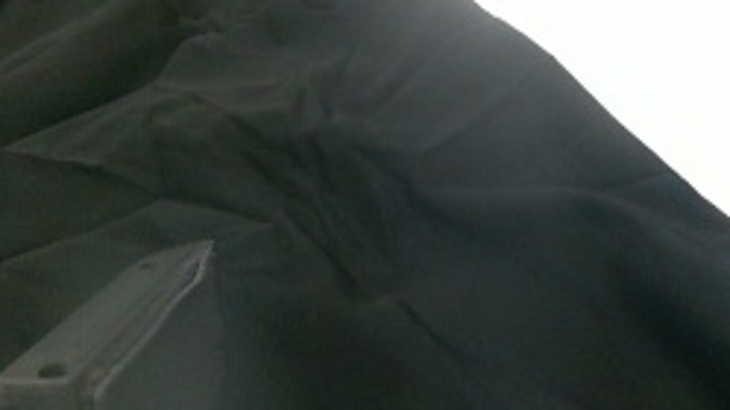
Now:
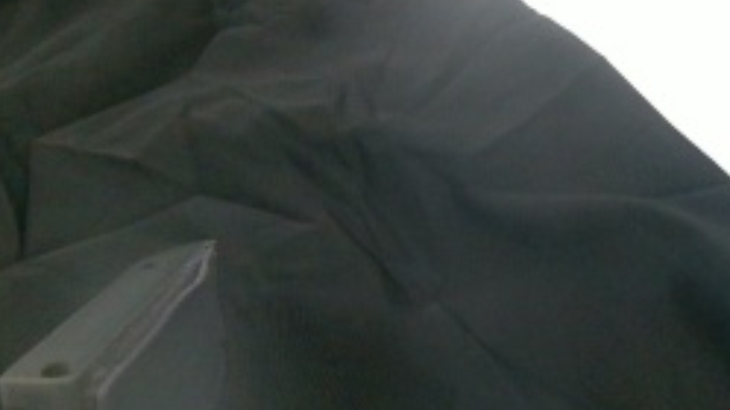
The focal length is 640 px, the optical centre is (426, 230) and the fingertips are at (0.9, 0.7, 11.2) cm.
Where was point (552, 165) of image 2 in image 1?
[501, 159]
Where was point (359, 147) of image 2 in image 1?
[315, 148]
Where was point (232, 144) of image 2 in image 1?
[194, 149]
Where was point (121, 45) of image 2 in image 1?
[90, 54]
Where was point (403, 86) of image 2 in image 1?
[359, 88]
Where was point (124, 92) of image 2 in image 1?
[90, 100]
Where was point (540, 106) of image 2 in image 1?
[491, 104]
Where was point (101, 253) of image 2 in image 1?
[65, 256]
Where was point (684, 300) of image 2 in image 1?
[625, 287]
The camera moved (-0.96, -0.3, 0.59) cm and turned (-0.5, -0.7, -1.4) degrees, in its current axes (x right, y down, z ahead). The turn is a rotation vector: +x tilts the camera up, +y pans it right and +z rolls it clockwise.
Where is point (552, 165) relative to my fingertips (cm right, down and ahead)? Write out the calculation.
In image 1: (501, 159)
Lens distortion: small
With the camera's turn undone = (501, 159) rotated by (0.5, 0.7, 1.4) degrees = (511, 155)
Shift in x = 511 - 552 = -41 px
Pixels from centre = 511 - 426 = 85 px
Depth = (focal length · move right - pixels from centre · move ahead) / shift = (640 · (-0.96) - 85 · 0.59) / (-41) = (-614.4 - 50.15) / (-41) = -664.55 / (-41) = 16.2 cm
Right of the camera = (x - centre x) · depth / focal length = (552 - 426) · 16.2 / 640 = 3.2 cm
Down from the camera = (y - centre y) · depth / focal length = (165 - 230) · 16.2 / 640 = -1.6 cm
Offset = (right, down, depth) - fingertips = (3.2, -1.6, 16.2) - (0.9, 0.7, 11.2) = (2.3, -2.3, 5.0) cm
Is that point where the fingertips would close? no
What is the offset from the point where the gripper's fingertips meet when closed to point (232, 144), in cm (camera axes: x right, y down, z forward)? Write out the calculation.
In image 1: (194, 149)
Lens distortion: small
With the camera's turn undone = (194, 149) rotated by (0.5, 0.7, 1.4) degrees = (205, 138)
Shift in x = 205 - 232 = -27 px
Pixels from centre = 205 - 426 = -221 px
Depth = (focal length · move right - pixels from centre · move ahead) / shift = (640 · (-0.96) - (-221) · 0.59) / (-27) = (-614.4 - (-130.39)) / (-27) = -484.01 / (-27) = 17.9 cm
Right of the camera = (x - centre x) · depth / focal length = (232 - 426) · 17.9 / 640 = -5.4 cm
Down from the camera = (y - centre y) · depth / focal length = (144 - 230) · 17.9 / 640 = -2.4 cm
Offset = (right, down, depth) - fingertips = (-5.4, -2.4, 17.9) - (0.9, 0.7, 11.2) = (-6.3, -3.1, 6.7) cm
Is that point where the fingertips would close? no
